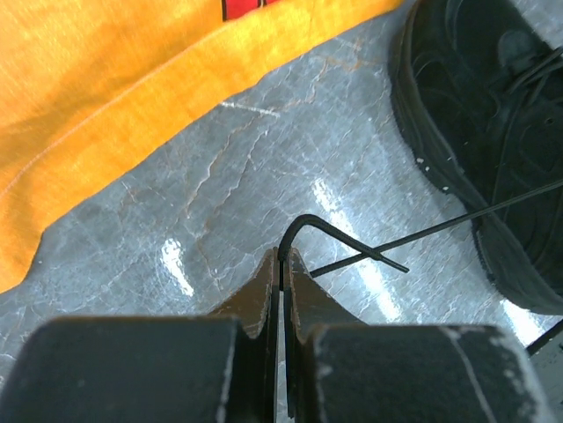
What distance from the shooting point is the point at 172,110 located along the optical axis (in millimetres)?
238

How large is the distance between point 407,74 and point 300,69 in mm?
82

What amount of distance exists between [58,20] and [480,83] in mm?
246

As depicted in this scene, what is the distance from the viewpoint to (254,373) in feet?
0.16

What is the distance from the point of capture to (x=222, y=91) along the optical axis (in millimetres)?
252

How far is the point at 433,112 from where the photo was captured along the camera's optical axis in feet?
0.83

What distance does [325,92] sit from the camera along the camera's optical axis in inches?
10.81

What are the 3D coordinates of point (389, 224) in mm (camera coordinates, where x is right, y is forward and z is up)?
(85, 286, -10)

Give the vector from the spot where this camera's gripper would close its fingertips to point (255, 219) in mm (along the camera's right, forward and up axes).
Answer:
(-22, 114, 13)

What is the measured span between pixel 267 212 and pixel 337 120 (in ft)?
0.30

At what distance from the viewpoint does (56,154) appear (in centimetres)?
20.9

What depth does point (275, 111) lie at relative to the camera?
0.874 feet

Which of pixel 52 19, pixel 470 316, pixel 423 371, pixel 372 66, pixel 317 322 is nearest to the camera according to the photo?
pixel 423 371

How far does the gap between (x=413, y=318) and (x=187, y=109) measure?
24.5cm

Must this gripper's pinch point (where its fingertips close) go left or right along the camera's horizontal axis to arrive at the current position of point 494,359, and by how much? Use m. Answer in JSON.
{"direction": "right", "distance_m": 0.021}

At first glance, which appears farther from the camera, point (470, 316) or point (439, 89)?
point (470, 316)

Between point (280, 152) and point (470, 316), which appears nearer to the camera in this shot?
point (280, 152)

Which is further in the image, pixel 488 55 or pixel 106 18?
pixel 488 55

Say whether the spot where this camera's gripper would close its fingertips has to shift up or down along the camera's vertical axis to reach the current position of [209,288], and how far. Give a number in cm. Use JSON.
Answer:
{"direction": "down", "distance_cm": 3.8}

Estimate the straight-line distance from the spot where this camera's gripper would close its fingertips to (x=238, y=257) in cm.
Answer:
11.8

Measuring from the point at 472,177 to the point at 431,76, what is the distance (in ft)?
0.26

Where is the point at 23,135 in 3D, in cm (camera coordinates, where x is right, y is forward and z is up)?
(-14.0, 18.1, 4.1)

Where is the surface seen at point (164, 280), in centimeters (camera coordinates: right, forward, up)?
(-8.9, 25.0, -4.9)

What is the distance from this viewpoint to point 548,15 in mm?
318

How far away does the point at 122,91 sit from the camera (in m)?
0.21

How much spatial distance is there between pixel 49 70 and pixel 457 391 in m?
0.21

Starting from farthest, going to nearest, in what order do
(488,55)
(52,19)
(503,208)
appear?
(503,208) > (488,55) > (52,19)
